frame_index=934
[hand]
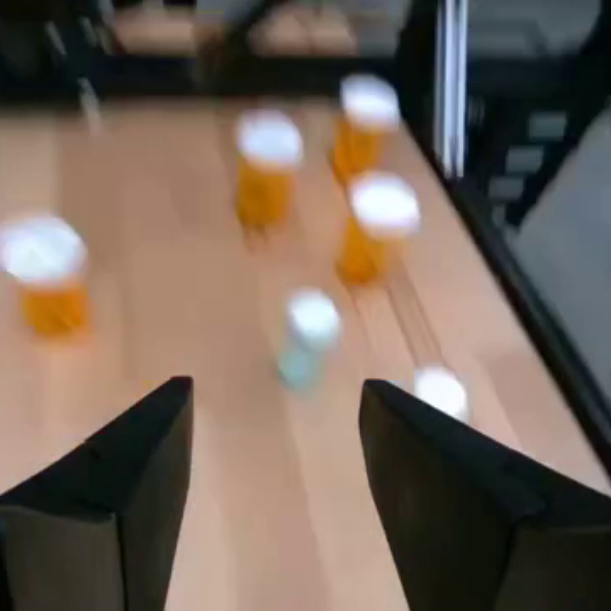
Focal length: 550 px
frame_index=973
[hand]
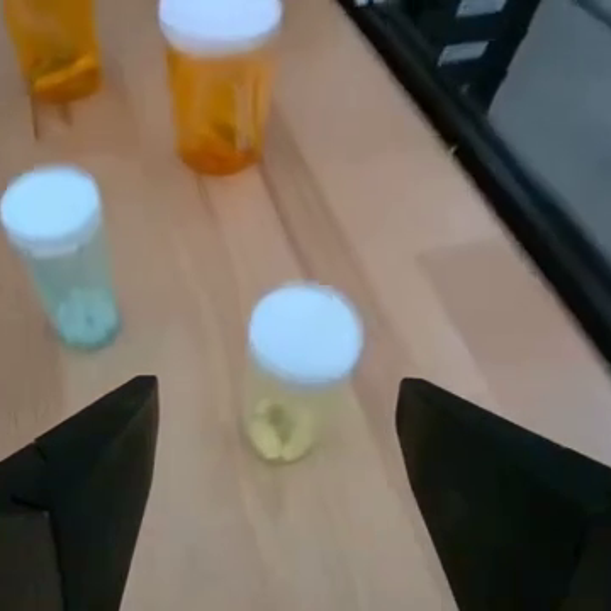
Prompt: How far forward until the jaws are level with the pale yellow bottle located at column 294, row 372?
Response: 14 millimeters

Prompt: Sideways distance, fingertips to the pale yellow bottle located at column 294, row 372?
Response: right by 4 millimeters

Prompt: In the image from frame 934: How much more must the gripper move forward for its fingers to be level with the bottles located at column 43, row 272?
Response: 188 millimeters

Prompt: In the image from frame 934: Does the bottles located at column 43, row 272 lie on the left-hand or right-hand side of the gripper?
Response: left

